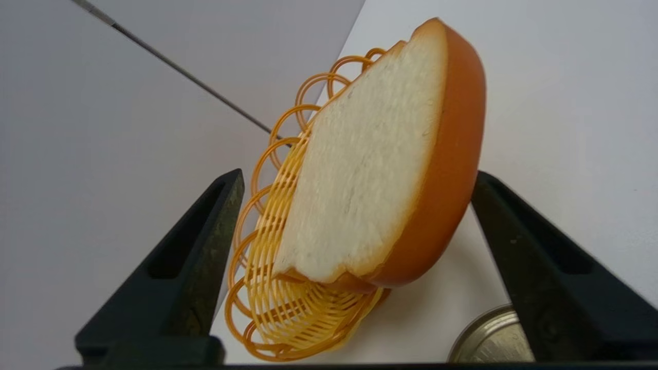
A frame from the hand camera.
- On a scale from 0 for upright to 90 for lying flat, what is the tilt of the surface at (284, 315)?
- 69 deg.
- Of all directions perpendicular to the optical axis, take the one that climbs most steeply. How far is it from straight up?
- 40 deg.
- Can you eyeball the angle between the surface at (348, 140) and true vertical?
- 68 deg.
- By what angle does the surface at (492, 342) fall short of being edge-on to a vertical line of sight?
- 88 deg.
